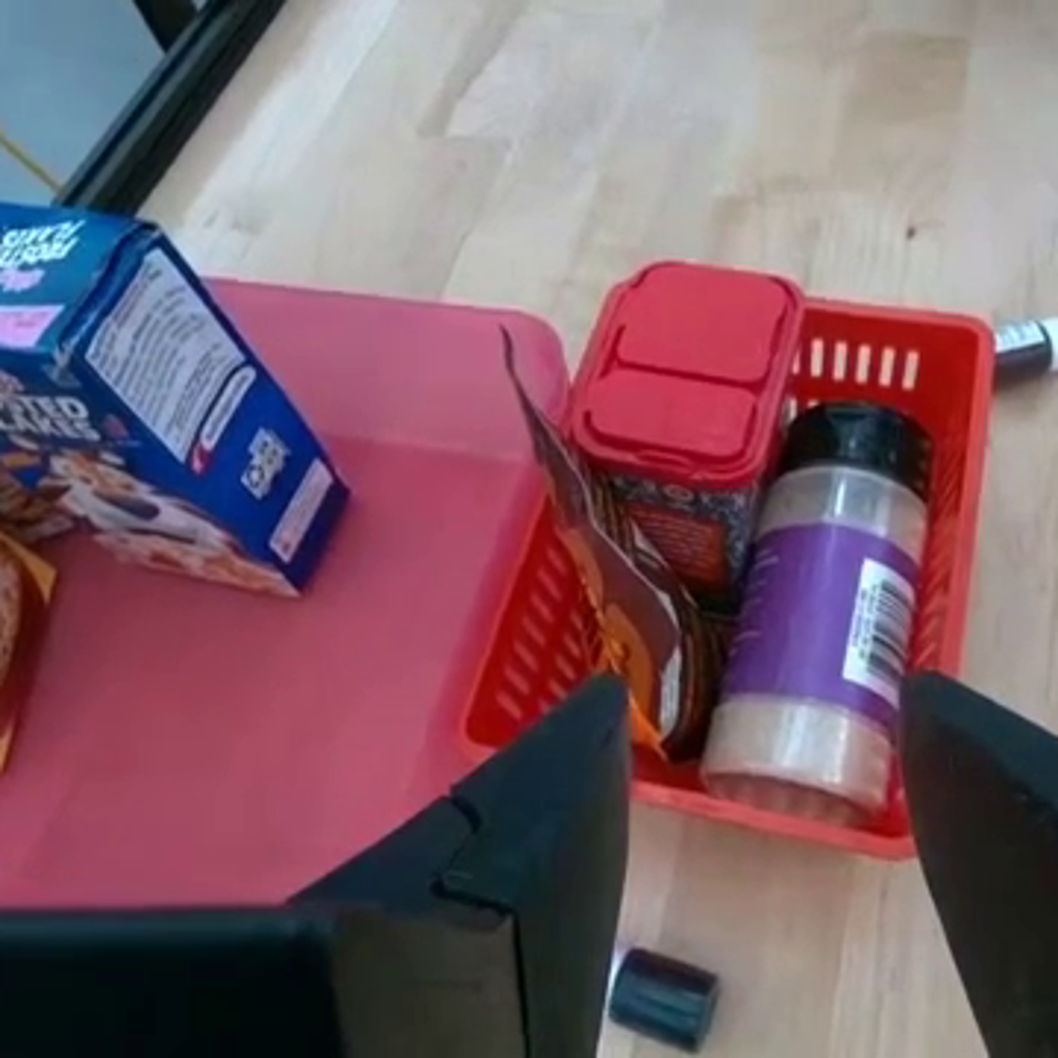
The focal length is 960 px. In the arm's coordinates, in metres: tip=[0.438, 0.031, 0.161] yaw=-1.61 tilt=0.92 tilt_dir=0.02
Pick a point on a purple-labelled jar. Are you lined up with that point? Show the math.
Purple-labelled jar: pixel (824, 636)
Spot straight below the gripper: (761, 952)
Error right in the image ≈ 0.019 m
Error up in the image ≈ 0.065 m
Image right, in the arm's axes = (cos(yaw), sin(yaw)) = (cos(-1.61), sin(-1.61)) = (-0.039, -0.999)
Image up, in the arm's axes = (-sin(yaw), cos(yaw)) = (0.999, -0.039)
Move = error right · image right + error up · image up = 0.019 · (-0.039, -0.999) + 0.065 · (0.999, -0.039) = (0.064, -0.022) m
New position = tip + move = (0.438, 0.031) + (0.064, -0.022) = (0.502, 0.009) m
Length of the move = √(0.064² + (-0.022)²) = 0.068 m
Lined up (within 0.02 m)? 0.068 ≥ 0.02, so no
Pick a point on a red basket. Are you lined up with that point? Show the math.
Red basket: pixel (956, 371)
Spot straight below the gripper: (761, 952)
Error right in the image ≈ 0.063 m
Error up in the image ≈ 0.144 m
Image right, in the arm's axes = (cos(yaw), sin(yaw)) = (cos(-1.61), sin(-1.61)) = (-0.039, -0.999)
Image up, in the arm's axes = (-sin(yaw), cos(yaw)) = (0.999, -0.039)
Move = error right · image right + error up · image up = 0.063 · (-0.039, -0.999) + 0.144 · (0.999, -0.039) = (0.141, -0.069) m
New position = tip + move = (0.438, 0.031) + (0.141, -0.069) = (0.579, -0.038) m
Length of the move = √(0.141² + (-0.069)²) = 0.157 m
Lined up (within 0.02 m)? 0.157 ≥ 0.02, so no
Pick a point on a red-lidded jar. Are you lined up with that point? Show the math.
Red-lidded jar: pixel (677, 398)
Spot straight below the gripper: (761, 952)
Error right in the image ≈ -0.014 m
Error up in the image ≈ 0.111 m
Image right, in the arm's axes = (cos(yaw), sin(yaw)) = (cos(-1.61), sin(-1.61)) = (-0.039, -0.999)
Image up, in the arm's axes = (-sin(yaw), cos(yaw)) = (0.999, -0.039)
Move = error right · image right + error up · image up = -0.014 · (-0.039, -0.999) + 0.111 · (0.999, -0.039) = (0.111, 0.010) m
New position = tip + move = (0.438, 0.031) + (0.111, 0.010) = (0.549, 0.041) m
Length of the move = √(0.111² + 0.010²) = 0.111 m
Lined up (within 0.02 m)? 0.111 ≥ 0.02, so no
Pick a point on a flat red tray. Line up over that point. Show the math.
Flat red tray: pixel (357, 636)
Spot straight below the gripper: (761, 952)
Error right in the image ≈ -0.124 m
Error up in the image ≈ 0.096 m
Image right, in the arm's axes = (cos(yaw), sin(yaw)) = (cos(-1.61), sin(-1.61)) = (-0.039, -0.999)
Image up, in the arm's axes = (-sin(yaw), cos(yaw)) = (0.999, -0.039)
Move = error right · image right + error up · image up = -0.124 · (-0.039, -0.999) + 0.096 · (0.999, -0.039) = (0.101, 0.120) m
New position = tip + move = (0.438, 0.031) + (0.101, 0.120) = (0.539, 0.151) m
Length of the move = √(0.101² + 0.120²) = 0.157 m
Lined up to begin with (within 0.02 m)? 0.157 ≥ 0.02, so no
